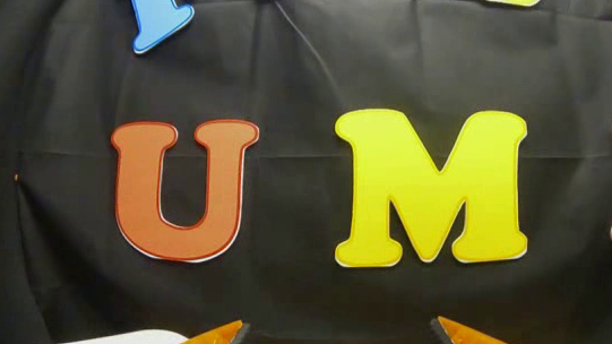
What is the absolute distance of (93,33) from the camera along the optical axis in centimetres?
71.5

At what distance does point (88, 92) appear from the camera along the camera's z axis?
0.69 metres

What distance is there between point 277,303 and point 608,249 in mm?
668

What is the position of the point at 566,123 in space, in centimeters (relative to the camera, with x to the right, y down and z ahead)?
(48.7, -10.7, 55.1)

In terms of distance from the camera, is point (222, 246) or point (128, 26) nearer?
point (222, 246)

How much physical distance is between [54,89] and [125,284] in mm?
516

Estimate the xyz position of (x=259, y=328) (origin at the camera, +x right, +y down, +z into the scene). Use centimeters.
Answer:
(-9.1, 32.2, 60.2)

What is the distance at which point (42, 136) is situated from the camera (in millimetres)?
659

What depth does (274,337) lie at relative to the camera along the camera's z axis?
1.964ft

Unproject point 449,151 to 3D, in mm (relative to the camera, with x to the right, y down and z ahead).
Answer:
(248, -42, 591)

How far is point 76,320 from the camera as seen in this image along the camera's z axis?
2.113 ft

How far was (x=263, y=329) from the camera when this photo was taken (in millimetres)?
602

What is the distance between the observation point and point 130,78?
0.70 metres

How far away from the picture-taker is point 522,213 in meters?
0.56

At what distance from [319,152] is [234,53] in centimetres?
29.6

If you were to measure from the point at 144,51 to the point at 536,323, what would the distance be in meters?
1.05

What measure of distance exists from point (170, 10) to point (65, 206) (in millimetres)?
540

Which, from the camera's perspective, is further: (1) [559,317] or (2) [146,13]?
(2) [146,13]

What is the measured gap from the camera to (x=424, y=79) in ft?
2.01

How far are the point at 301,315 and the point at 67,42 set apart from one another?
34.49 inches

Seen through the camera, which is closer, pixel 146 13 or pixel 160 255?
pixel 160 255
